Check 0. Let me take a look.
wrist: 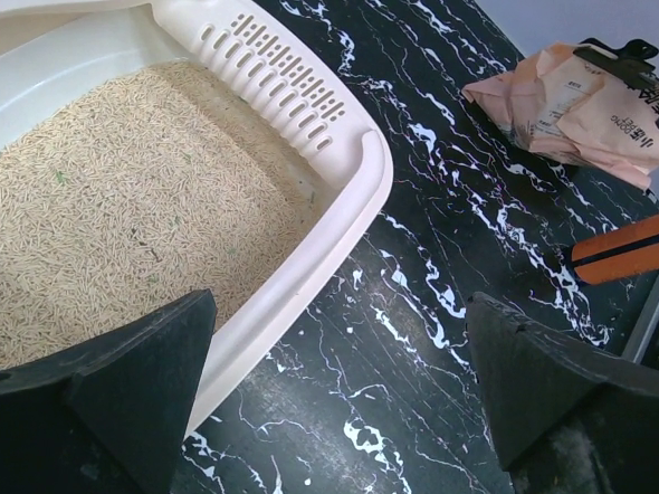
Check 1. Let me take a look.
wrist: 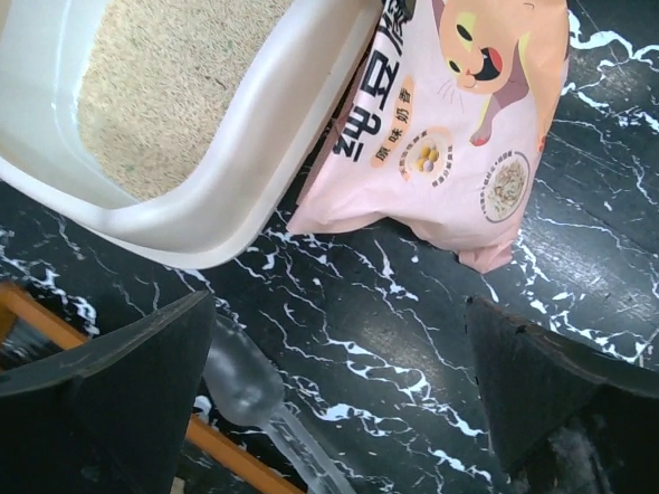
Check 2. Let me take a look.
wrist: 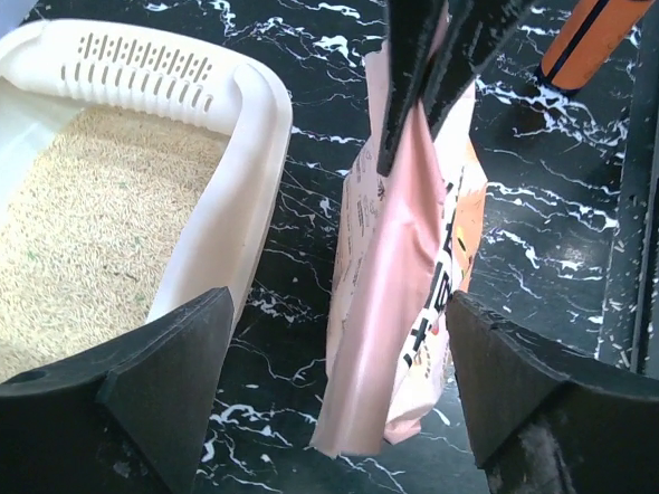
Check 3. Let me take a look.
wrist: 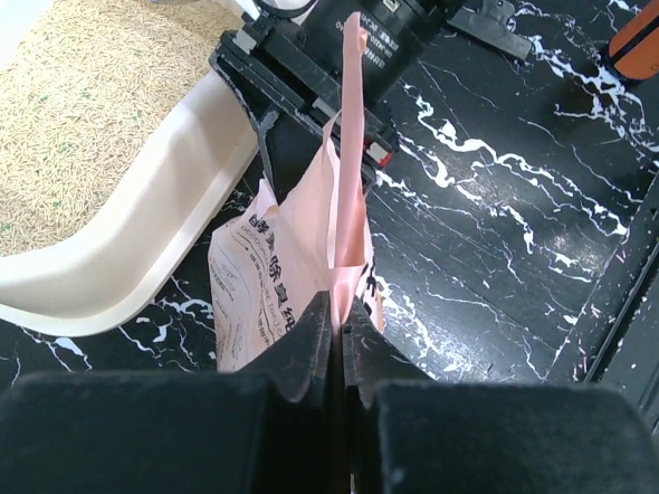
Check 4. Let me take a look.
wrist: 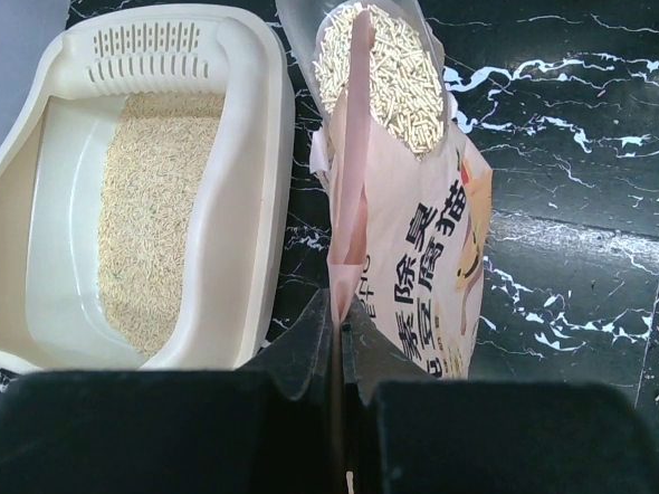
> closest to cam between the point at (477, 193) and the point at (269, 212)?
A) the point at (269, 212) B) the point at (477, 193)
B
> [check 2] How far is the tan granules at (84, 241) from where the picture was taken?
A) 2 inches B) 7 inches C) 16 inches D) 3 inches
C
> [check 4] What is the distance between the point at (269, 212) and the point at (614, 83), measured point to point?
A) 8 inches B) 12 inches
B
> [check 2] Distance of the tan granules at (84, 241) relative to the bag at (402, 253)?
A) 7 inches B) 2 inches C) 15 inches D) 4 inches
C
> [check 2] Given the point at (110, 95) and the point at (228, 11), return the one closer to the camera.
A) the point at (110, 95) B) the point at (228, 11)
A
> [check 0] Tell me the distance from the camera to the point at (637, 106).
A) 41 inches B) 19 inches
B
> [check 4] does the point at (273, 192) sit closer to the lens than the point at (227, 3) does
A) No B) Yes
B
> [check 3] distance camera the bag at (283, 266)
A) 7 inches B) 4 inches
A
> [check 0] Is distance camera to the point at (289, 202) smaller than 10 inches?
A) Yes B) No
B
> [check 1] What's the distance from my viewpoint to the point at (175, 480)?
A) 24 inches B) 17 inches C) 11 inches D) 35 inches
B
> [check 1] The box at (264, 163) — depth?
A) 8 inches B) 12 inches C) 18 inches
B
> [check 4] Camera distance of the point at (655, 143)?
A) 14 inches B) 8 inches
A
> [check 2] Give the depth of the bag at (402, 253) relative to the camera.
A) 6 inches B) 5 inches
B
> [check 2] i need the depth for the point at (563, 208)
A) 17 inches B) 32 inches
A
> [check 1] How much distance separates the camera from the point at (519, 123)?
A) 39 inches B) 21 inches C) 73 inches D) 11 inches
D
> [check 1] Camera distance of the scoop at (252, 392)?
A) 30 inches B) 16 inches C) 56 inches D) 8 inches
B
